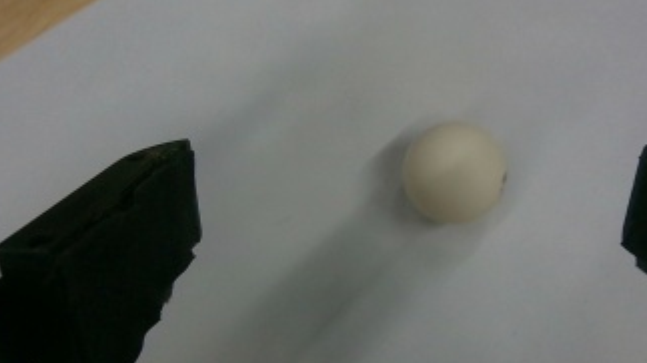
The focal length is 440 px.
Test: the white ball width greater than 3.4 inches?
no
please estimate depth for the white ball
Reply in plain English.
The white ball is at a depth of 6.1 inches.
